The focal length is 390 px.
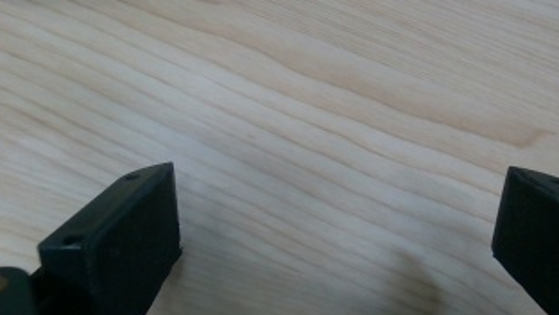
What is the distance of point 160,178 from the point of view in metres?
0.083

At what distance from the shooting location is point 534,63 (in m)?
0.161

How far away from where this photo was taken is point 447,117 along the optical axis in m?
0.139

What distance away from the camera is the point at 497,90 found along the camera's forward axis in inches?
5.91

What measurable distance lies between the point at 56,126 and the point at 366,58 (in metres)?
0.107

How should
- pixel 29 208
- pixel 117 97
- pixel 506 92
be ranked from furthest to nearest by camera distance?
pixel 506 92 → pixel 117 97 → pixel 29 208

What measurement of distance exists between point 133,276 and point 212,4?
11.3 centimetres

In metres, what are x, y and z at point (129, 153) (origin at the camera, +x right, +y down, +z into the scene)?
(-0.043, -0.001, 0.115)

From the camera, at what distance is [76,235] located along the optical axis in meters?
0.061

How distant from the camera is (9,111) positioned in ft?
0.383

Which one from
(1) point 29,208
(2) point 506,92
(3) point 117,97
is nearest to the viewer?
(1) point 29,208

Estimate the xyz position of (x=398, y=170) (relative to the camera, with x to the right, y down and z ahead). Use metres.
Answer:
(0.039, 0.004, 0.125)

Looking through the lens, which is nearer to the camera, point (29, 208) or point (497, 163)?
point (29, 208)

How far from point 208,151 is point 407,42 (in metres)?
0.093

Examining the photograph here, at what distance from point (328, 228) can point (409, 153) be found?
1.59 inches

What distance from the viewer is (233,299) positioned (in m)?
0.099

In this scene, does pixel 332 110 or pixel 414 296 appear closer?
pixel 414 296

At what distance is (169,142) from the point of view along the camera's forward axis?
0.390ft

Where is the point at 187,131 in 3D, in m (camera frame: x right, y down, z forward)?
(-0.028, -0.008, 0.122)

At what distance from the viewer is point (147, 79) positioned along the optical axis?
12.9 cm

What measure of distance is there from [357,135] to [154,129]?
6.5cm

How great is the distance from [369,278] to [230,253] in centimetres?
3.9
